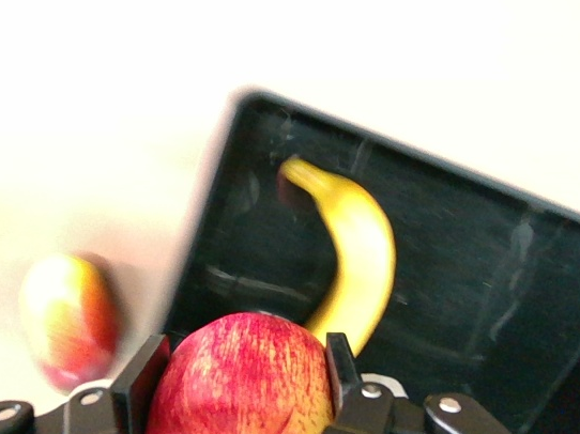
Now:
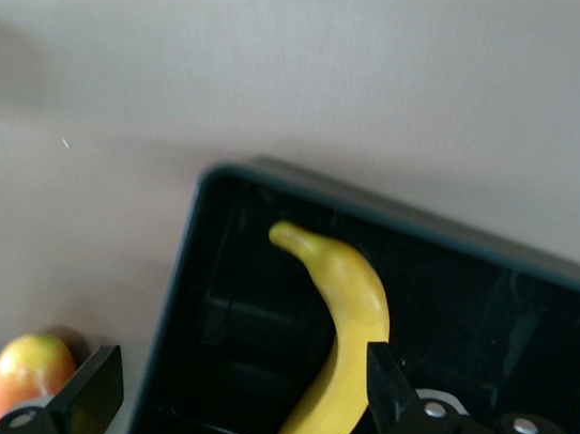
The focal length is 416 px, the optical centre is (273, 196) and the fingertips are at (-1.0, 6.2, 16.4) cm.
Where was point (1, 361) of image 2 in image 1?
[42, 276]
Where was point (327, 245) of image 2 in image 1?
[340, 183]
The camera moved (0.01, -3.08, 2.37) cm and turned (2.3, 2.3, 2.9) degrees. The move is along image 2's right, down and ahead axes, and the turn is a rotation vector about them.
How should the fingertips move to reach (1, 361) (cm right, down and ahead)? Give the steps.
Match in image 1: (42, 276)
Lens distortion: small
Corrected for the turn = (42, 276) rotated by (-2.3, -2.3, -2.9) degrees = (22, 308)
Parallax in y = 308 - 361 = -53 px
Pixels from centre = 308 - 196 = 112 px
Depth = (focal length * move down - pixels from centre * move ahead) / parallax = (416 * (-3.08) - 112 * 2.37) / (-53) = (-1281.28 - 265.44) / (-53) = -1546.72 / (-53) = 29.2 cm
Right of the camera ~ -19.3 cm
Down from the camera ~ 11.8 cm
From the fingertips = (right, down, depth) - fingertips = (-19.3, 11.8, 29.2) - (-1.0, 6.2, 16.4) = (-18.3, 5.6, 12.8) cm
Is that point where the fingertips would close? no
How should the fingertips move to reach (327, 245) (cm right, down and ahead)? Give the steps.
Match in image 1: (340, 183)
Lens distortion: small
Corrected for the turn = (340, 183) rotated by (-2.3, -2.3, -2.9) degrees = (323, 197)
Parallax in y = 197 - 245 = -48 px
Pixels from centre = 197 - 196 = 1 px
Depth = (focal length * move down - pixels from centre * move ahead) / parallax = (416 * (-3.08) - 1 * 2.37) / (-48) = (-1281.28 - 2.37) / (-48) = -1283.65 / (-48) = 26.7 cm
Right of the camera = (x - centre x) * depth / focal length = (327 - 273) * 26.7 / 416 = 3.5 cm
Down from the camera = (y - centre y) * depth / focal length = (245 - 196) * 26.7 / 416 = 3.1 cm
From the fingertips = (right, down, depth) - fingertips = (3.5, 3.1, 26.7) - (-1.0, 6.2, 16.4) = (4.5, -3.1, 10.3) cm
Is that point where the fingertips would close? no
